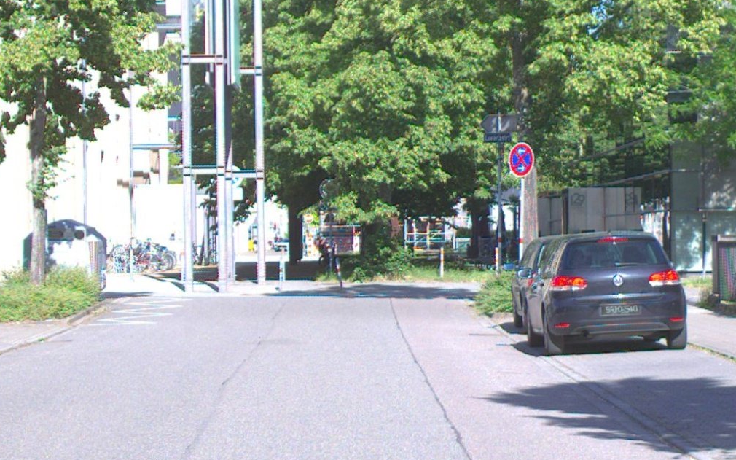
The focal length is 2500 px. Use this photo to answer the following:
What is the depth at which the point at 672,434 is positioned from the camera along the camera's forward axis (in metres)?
18.6

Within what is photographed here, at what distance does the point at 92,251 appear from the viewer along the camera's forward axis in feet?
163

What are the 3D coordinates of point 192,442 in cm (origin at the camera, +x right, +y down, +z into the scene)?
(-122, 147, 1736)

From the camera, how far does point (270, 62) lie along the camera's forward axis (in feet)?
222

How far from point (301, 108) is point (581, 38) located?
2476 centimetres

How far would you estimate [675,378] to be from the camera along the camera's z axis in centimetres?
2443

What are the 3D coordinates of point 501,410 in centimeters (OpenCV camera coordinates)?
(111, 148, 2074)

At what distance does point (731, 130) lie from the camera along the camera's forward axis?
6695cm

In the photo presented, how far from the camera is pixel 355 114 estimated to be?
67688 millimetres

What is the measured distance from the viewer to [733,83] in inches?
2534

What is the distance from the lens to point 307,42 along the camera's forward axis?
67.8 meters

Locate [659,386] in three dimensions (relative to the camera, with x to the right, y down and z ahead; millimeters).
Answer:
(2766, 1470, 23681)

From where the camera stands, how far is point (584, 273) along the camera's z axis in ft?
99.4

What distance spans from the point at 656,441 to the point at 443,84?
159ft

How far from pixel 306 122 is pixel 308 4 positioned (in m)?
3.50
